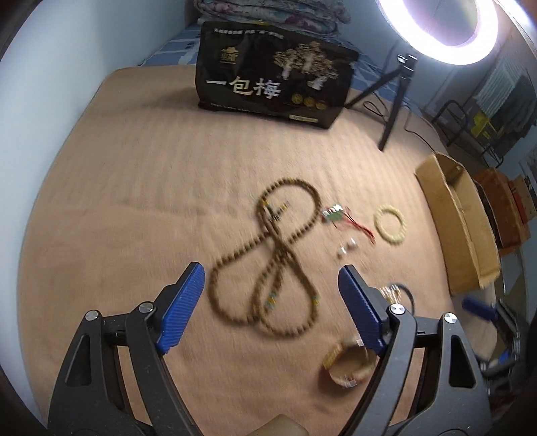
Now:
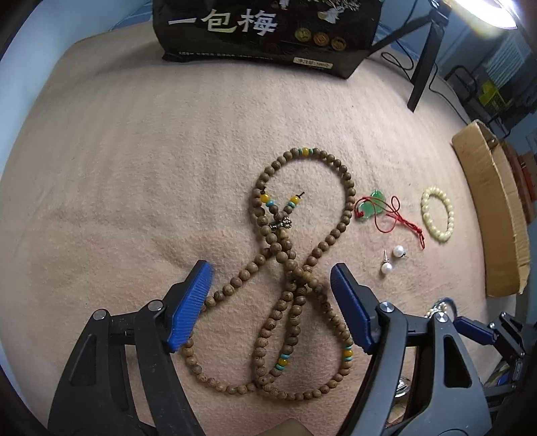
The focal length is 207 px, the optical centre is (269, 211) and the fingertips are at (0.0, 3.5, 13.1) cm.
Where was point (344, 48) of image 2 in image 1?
[325, 107]
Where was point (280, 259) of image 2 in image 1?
[273, 237]
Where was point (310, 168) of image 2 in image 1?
[294, 189]
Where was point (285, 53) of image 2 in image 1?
[284, 111]
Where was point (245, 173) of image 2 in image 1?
[255, 190]
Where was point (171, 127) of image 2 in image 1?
[209, 158]
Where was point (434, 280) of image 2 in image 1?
[385, 268]
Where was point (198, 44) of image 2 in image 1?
[225, 100]
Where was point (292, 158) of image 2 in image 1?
[283, 183]
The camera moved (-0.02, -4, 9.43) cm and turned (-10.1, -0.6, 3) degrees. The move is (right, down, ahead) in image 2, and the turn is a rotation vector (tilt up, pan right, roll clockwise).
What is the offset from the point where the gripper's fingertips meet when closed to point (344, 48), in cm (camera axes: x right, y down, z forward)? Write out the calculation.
Same point in image 1: (325, 107)
Lens distortion: too large to triangulate
Estimated depth ≈ 16.4 cm
Right of the camera ≈ 8.3 cm
Down from the camera ≈ -18.1 cm
Offset = (right, down, depth) - fingertips = (8.3, -18.1, 16.4) - (0.0, 3.5, 13.1) = (8.3, -21.6, 3.3) cm
Is that point where the fingertips would close? no
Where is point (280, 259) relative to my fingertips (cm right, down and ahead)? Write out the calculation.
Same point in image 1: (273, 237)
Lens distortion: small
With the camera's turn undone = (273, 237) rotated by (10.1, 0.6, -3) degrees = (276, 200)
Parallax in y = 200 - 259 = -59 px
Pixels from centre = 200 - 211 = -11 px
Depth = (focal length × move down - pixels from centre × move ahead) / parallax = (207 × (-4) - (-11) × 9.43) / (-59) = (-828 - (-103.73)) / (-59) = -724.27 / (-59) = 12.3 cm
Right of the camera = (x - centre x) × depth / focal length = (280 - 269) × 12.3 / 207 = 0.7 cm
Down from the camera = (y - centre y) × depth / focal length = (259 - 211) × 12.3 / 207 = 2.9 cm
Offset = (right, down, depth) - fingertips = (0.7, 2.9, 12.3) - (0.0, 3.5, 13.1) = (0.7, -0.6, -0.8) cm
Is that point where the fingertips would close? yes
